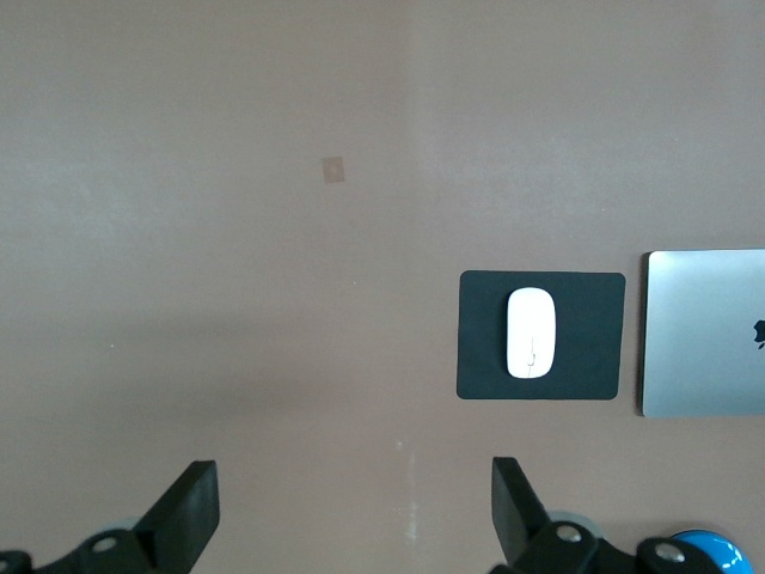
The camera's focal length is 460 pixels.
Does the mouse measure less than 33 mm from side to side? nope
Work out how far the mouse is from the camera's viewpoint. 565 mm
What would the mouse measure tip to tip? 114 mm
